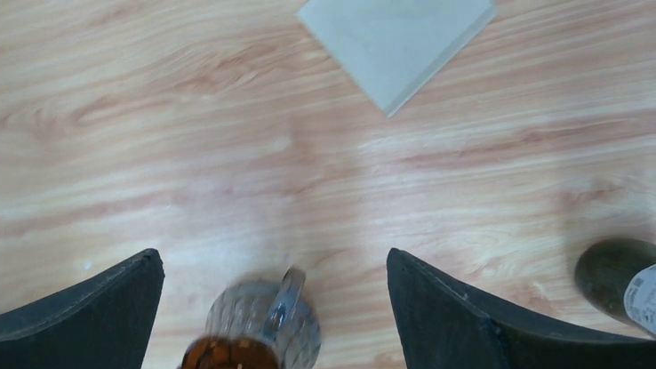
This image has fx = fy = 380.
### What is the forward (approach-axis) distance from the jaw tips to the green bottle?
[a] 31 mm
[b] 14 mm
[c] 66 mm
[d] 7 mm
[c]

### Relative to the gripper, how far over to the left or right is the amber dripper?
left 8 mm

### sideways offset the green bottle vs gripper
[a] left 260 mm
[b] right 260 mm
[b]

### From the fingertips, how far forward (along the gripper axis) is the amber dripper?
8 mm

